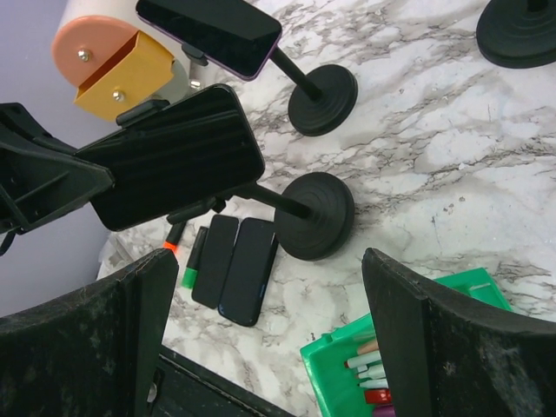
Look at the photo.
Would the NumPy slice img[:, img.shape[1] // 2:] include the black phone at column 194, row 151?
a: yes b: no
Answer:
b
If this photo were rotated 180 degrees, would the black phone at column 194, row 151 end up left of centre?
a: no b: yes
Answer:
a
